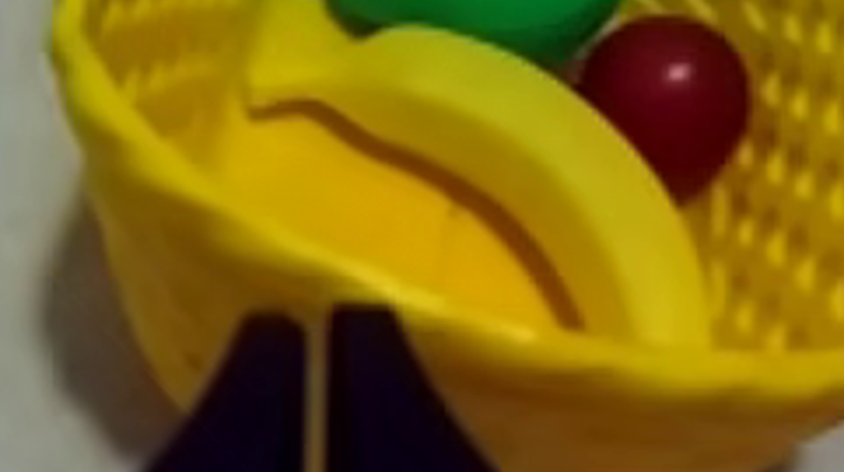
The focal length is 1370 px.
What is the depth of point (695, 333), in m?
0.30
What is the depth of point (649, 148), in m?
0.35
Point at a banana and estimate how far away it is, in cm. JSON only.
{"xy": [425, 85], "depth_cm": 34.4}
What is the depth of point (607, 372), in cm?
20.3
